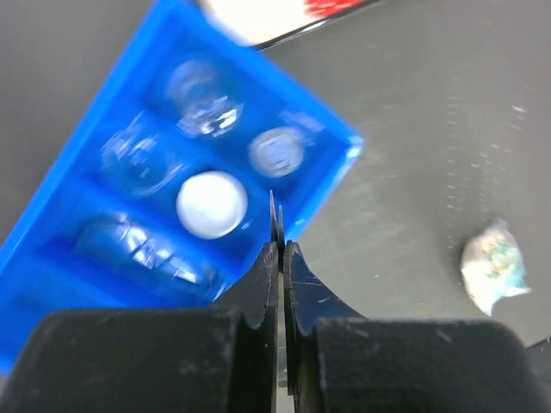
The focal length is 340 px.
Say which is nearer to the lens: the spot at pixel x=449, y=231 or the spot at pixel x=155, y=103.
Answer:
The spot at pixel x=155, y=103
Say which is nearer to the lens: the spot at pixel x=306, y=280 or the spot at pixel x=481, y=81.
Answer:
The spot at pixel x=306, y=280
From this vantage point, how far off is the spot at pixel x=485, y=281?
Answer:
Approx. 38.6 cm
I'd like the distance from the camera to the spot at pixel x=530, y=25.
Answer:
Approx. 37.4 cm
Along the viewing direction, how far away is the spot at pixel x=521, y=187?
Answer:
Approx. 40.9 cm
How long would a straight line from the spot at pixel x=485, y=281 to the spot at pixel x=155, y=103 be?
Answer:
Approx. 40.6 cm
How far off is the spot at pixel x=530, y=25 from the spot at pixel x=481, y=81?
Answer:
Approx. 8.0 cm
